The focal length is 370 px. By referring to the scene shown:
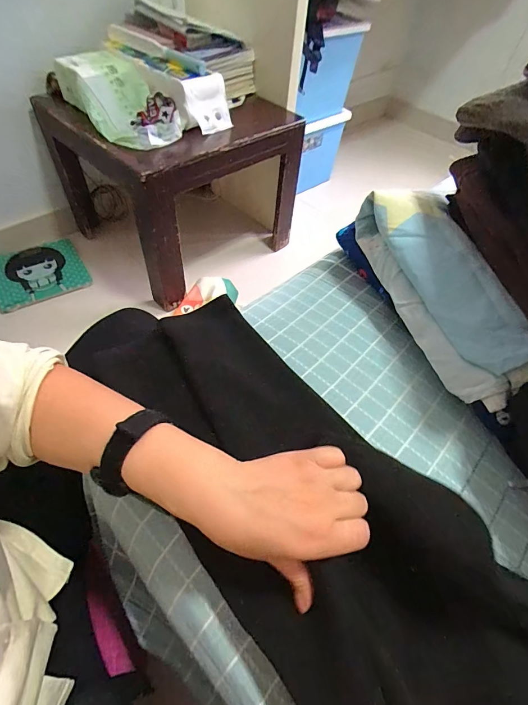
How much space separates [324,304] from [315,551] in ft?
1.231

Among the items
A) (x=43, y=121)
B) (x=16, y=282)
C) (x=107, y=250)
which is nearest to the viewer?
(x=43, y=121)

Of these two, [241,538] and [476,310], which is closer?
[241,538]

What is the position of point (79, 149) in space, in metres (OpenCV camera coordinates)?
(-0.494, -0.544, 0.988)

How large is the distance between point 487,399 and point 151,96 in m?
0.993

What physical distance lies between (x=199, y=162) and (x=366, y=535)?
904 millimetres

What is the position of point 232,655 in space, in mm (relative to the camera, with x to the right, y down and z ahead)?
(-27, 264, 321)

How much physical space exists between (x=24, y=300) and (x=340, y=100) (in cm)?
132.7

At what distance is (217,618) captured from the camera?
0.334 m

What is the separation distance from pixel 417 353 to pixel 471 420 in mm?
109

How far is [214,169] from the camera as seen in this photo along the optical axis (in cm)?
93.6

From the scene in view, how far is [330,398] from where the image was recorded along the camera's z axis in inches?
18.16

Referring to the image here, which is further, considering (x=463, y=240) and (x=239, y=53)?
(x=239, y=53)

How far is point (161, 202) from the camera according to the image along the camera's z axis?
104.6cm

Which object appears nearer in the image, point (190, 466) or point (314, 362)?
point (190, 466)

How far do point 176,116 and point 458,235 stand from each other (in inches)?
31.02

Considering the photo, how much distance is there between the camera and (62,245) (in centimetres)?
119.4

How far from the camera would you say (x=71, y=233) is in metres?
1.282

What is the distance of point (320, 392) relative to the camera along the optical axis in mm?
467

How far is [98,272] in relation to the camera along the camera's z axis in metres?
1.329

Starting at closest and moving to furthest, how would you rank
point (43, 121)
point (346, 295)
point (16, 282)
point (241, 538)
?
point (241, 538), point (346, 295), point (43, 121), point (16, 282)

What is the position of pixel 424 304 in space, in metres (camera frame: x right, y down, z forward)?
(0.204, -0.060, 0.471)

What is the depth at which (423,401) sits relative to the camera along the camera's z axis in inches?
18.58
